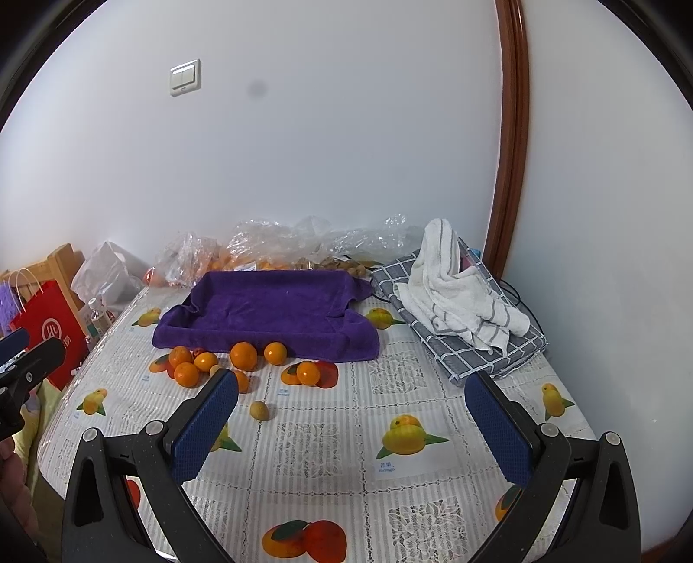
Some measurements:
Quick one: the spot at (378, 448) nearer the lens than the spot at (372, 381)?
Yes

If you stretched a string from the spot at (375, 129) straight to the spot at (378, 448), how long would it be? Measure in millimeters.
Roughly 604 mm

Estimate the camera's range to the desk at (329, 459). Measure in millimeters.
Roughly 259 mm

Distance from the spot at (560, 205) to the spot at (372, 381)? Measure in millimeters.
Roughly 517 mm

